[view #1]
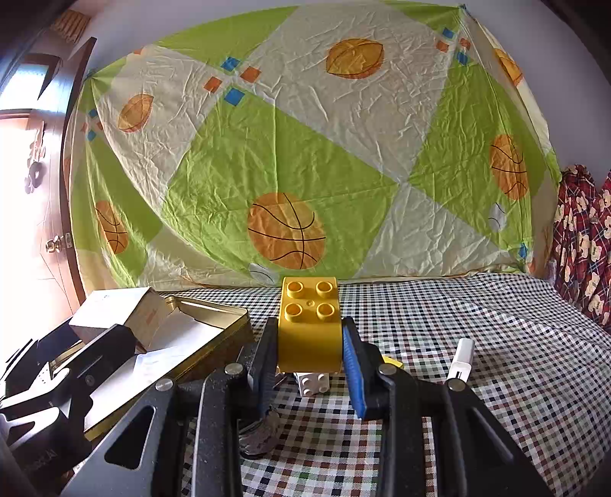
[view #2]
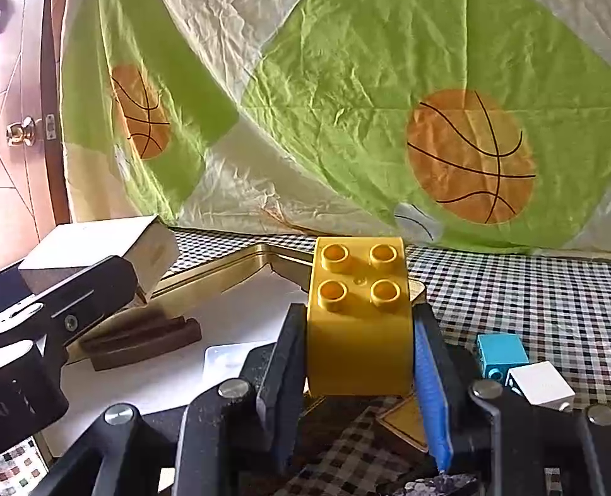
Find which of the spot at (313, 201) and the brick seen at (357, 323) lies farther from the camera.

spot at (313, 201)

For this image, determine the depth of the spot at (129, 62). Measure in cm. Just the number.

55.8

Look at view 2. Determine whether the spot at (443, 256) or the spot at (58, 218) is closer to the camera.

spot at (443, 256)

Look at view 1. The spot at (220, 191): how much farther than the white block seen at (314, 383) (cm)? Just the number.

23.7

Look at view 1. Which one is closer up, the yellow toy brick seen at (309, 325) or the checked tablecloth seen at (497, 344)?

yellow toy brick

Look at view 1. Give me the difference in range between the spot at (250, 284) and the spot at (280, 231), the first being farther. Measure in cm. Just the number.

7.3

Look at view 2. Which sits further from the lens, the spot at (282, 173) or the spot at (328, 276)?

spot at (282, 173)

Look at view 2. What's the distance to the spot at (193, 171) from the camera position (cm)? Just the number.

59.1

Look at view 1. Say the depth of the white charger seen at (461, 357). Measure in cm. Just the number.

18.4

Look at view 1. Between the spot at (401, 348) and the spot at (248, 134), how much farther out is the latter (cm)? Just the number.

14.3

